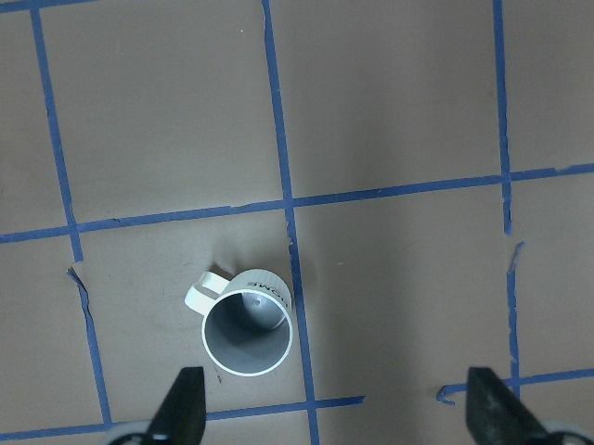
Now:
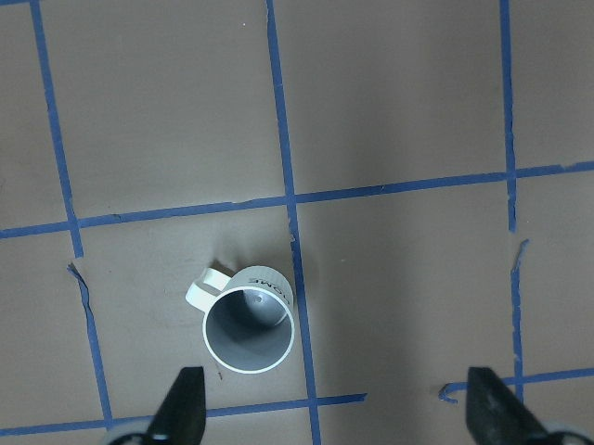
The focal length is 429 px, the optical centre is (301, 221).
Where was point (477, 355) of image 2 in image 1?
[474, 357]
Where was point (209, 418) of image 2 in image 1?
[208, 421]
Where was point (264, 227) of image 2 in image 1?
[263, 231]
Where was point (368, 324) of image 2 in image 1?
[366, 326]
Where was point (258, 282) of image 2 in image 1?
[256, 285]
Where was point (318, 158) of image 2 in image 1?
[316, 162]
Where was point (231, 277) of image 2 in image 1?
[230, 281]
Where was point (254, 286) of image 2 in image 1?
[253, 289]
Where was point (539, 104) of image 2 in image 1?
[533, 108]
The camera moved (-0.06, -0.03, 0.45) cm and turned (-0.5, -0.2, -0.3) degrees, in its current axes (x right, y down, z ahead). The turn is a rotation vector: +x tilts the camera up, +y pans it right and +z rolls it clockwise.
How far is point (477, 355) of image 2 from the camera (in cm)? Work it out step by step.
Same point in image 1: (474, 357)
Lens distortion: small
Corrected for the turn = (474, 357) rotated by (0.5, 0.2, 0.3) degrees = (475, 354)
Disparity in x = 475 - 477 = -2 px, too small to triangulate
Depth by eye ~ 47.6 cm
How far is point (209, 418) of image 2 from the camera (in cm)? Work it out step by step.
Same point in image 1: (208, 421)
Lens distortion: small
Corrected for the turn = (208, 421) rotated by (0.5, 0.2, 0.3) degrees = (209, 416)
Disparity in y = 416 - 418 = -2 px, too small to triangulate
Depth by eye ~ 48.9 cm
